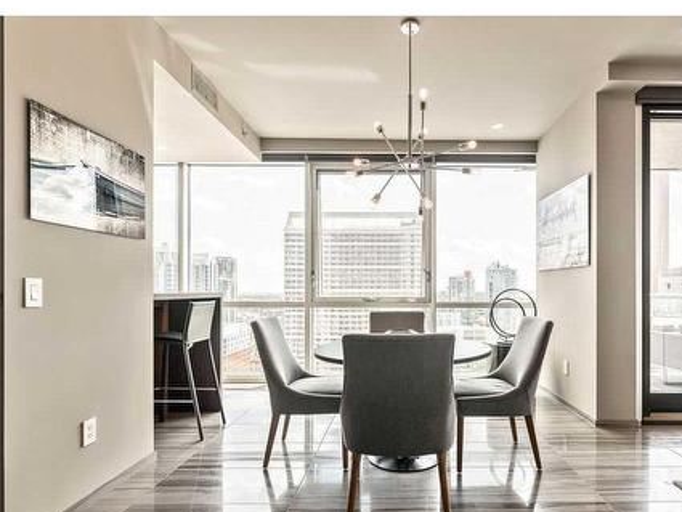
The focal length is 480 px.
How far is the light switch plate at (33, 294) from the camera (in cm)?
189.5
